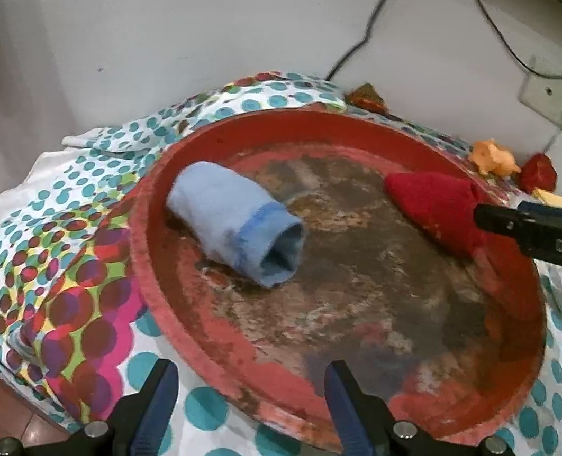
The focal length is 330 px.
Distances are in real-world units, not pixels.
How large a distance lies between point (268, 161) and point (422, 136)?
25.8 cm

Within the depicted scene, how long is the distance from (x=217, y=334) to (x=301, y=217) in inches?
4.76

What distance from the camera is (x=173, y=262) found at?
0.678ft

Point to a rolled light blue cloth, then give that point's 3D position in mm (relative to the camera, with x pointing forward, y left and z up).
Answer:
[235, 224], at (176, 25, 2)

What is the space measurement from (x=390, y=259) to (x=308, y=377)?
0.389ft

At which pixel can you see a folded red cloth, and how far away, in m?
(436, 209), 0.252 m

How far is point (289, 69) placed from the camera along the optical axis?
470 mm

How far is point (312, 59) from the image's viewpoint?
0.450 m

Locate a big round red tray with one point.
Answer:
(160,284)

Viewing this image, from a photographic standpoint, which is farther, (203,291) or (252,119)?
(252,119)

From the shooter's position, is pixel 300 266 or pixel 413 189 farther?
pixel 413 189

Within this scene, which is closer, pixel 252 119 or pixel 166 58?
pixel 252 119

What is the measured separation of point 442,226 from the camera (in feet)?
0.811

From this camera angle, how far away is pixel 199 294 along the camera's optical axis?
19.3 centimetres

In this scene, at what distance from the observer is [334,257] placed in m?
0.234

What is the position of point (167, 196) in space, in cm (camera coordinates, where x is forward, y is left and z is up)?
(22.5, 8.1, 2.4)

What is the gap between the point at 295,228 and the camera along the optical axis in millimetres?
198

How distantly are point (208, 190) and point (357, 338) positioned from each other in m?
0.130

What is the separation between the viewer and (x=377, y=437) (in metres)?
0.067

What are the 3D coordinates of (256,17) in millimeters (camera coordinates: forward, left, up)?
(421, 28, 326)
